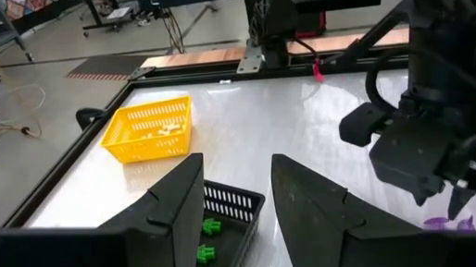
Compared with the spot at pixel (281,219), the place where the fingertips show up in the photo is higher.
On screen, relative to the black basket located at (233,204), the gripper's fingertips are higher.
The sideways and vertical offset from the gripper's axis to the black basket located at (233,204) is 1.8cm to the right and 17.9cm down.
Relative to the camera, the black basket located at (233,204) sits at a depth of 37.5cm.
